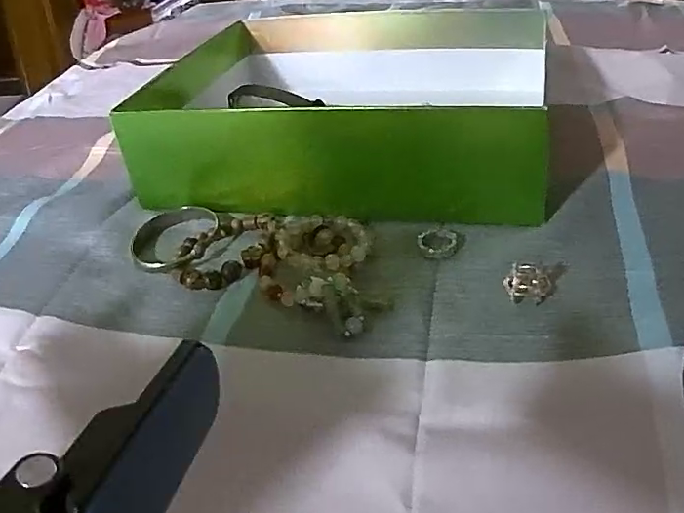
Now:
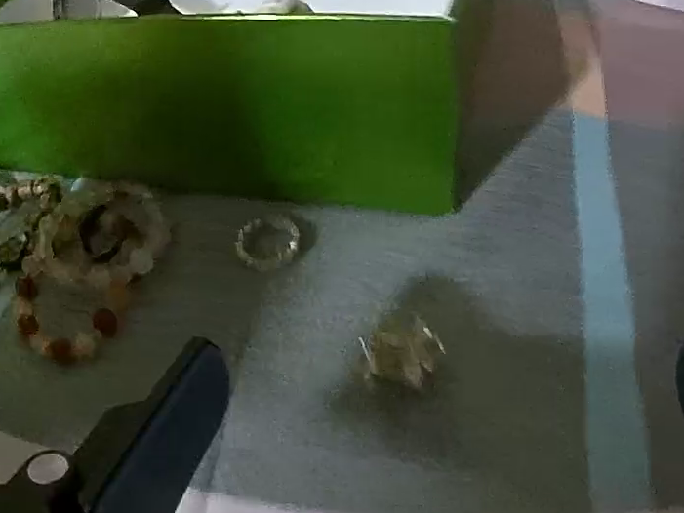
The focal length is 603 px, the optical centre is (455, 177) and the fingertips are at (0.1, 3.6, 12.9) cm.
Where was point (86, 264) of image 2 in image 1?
[320, 256]
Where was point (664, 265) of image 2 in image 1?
[673, 248]
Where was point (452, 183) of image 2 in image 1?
[544, 208]
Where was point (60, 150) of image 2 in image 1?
[260, 197]
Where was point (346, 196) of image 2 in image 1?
[475, 218]
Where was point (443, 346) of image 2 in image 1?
[552, 284]
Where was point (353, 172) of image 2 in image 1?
[478, 203]
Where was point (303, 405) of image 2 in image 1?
[476, 316]
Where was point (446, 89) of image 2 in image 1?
[540, 151]
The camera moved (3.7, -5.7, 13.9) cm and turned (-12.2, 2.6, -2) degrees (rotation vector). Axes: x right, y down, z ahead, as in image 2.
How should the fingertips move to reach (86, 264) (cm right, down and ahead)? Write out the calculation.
Match in image 1: (320, 256)
Lens distortion: too large to triangulate
Depth ≈ 17.8 cm
Right of the camera ≈ -12.8 cm
Down from the camera ≈ 3.0 cm
Offset = (right, down, depth) - fingertips = (-12.8, 3.0, 17.8) - (0.1, 3.6, 12.9) = (-12.9, -0.6, 4.9) cm
Between the fingers? no
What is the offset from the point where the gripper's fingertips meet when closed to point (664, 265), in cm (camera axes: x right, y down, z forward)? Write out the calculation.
Match in image 1: (673, 248)
Lens distortion: small
Without the rotation = (673, 248) rotated by (12.2, -2.6, 2) degrees = (641, 126)
Parallax in y = 126 - 265 = -139 px
Pixels from centre = 126 - 177 = -51 px
Depth = (focal length * move down - pixels from centre * move ahead) / parallax = (603 * (-5.7) - (-51) * 13.9) / (-139) = (-3437.1 - (-708.9)) / (-139) = -2728.2 / (-139) = 19.6 cm
Right of the camera ≈ 7.2 cm
Down from the camera ≈ 3.0 cm
Offset = (right, down, depth) - fingertips = (7.2, 3.0, 19.6) - (0.1, 3.6, 12.9) = (7.1, -0.6, 6.7) cm
Between the fingers? no
